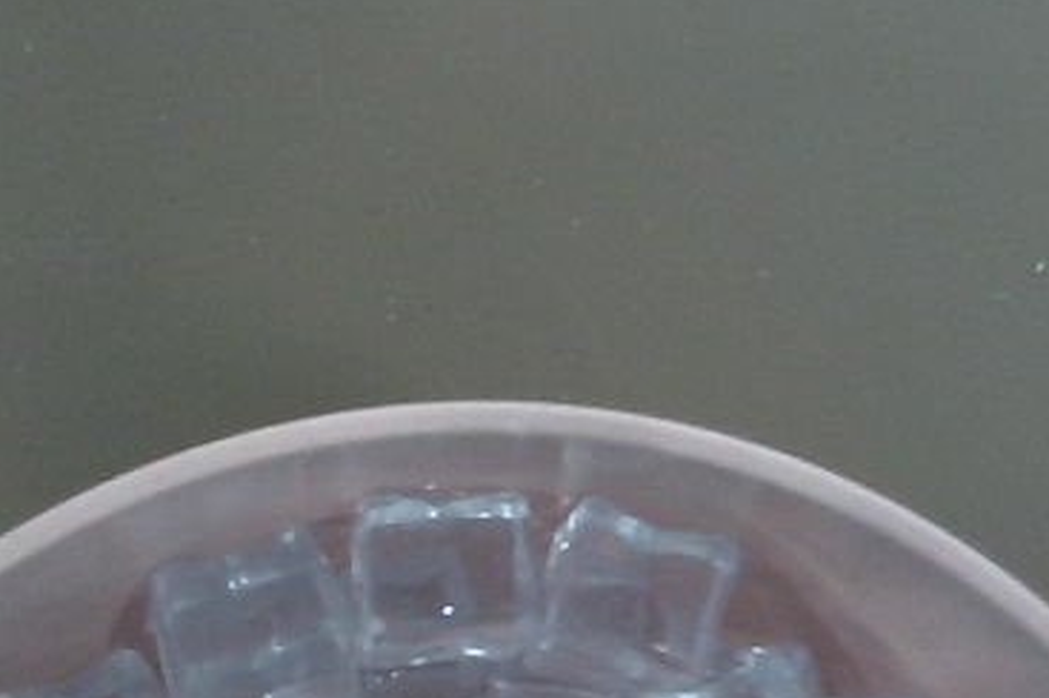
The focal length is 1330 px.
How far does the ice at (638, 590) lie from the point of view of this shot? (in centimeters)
18.7 cm
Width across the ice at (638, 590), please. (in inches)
1.0 in
